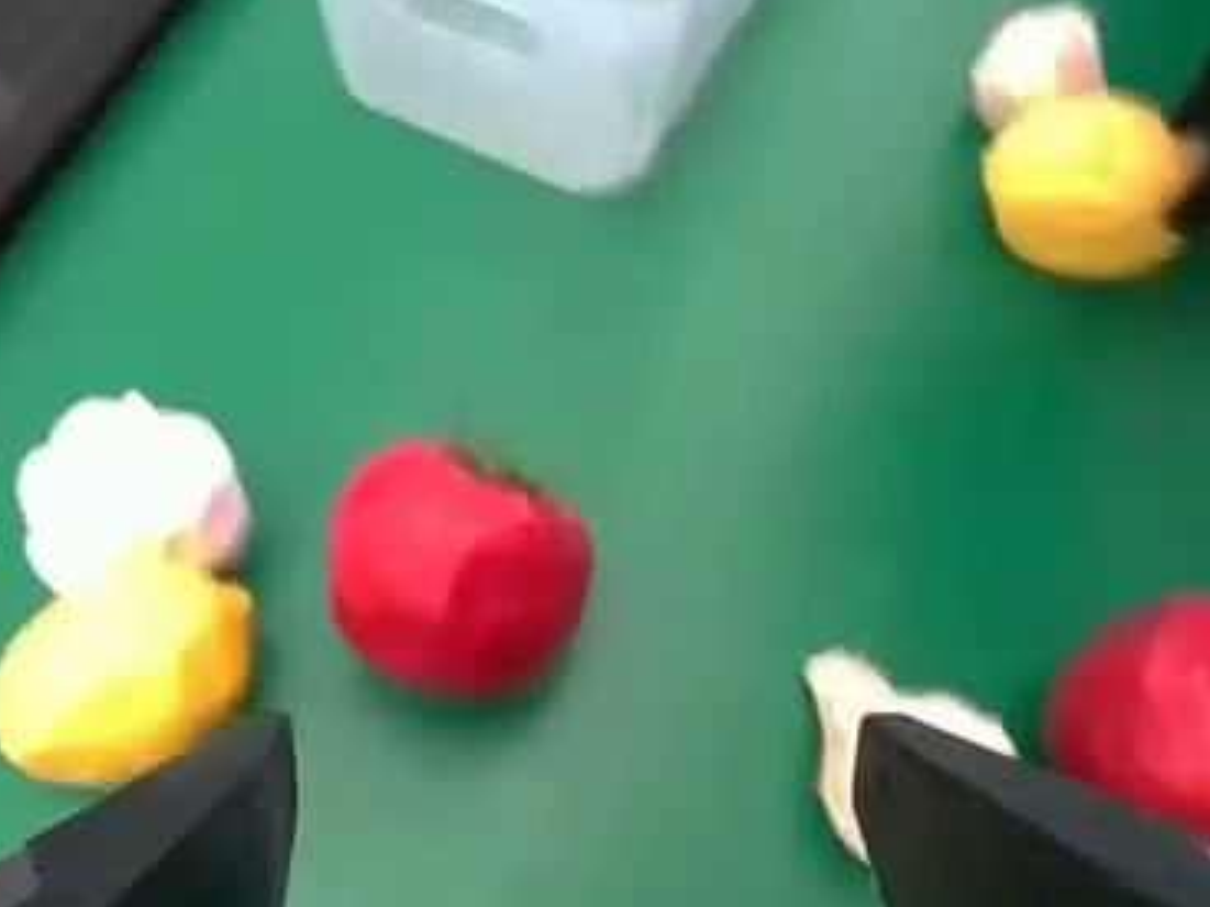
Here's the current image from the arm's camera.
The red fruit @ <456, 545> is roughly 7 cm across.
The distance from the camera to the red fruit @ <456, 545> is 25 cm.
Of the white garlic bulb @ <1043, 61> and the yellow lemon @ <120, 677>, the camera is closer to the yellow lemon.
